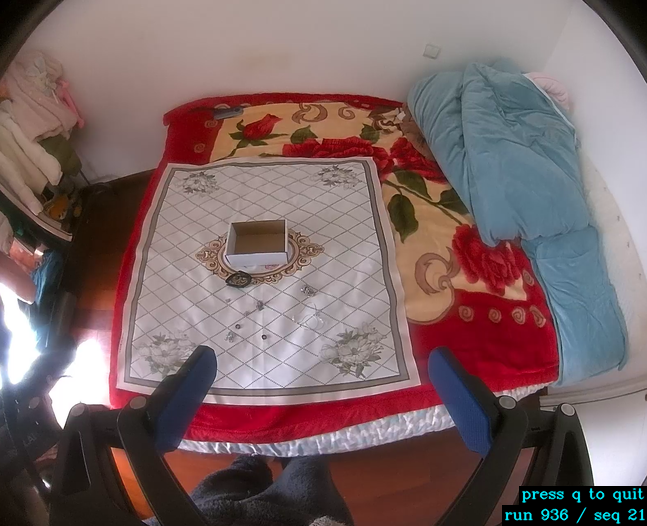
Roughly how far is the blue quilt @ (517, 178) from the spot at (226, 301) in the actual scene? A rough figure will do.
114 cm
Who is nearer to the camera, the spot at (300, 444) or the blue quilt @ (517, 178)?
the spot at (300, 444)
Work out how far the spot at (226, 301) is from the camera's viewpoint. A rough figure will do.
69 cm
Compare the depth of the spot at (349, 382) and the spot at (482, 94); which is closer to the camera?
the spot at (349, 382)
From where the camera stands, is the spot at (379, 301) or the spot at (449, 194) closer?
the spot at (379, 301)
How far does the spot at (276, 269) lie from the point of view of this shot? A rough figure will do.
75 cm
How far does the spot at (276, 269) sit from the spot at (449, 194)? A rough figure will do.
78 cm
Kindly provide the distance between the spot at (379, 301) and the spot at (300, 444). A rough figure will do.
47 cm
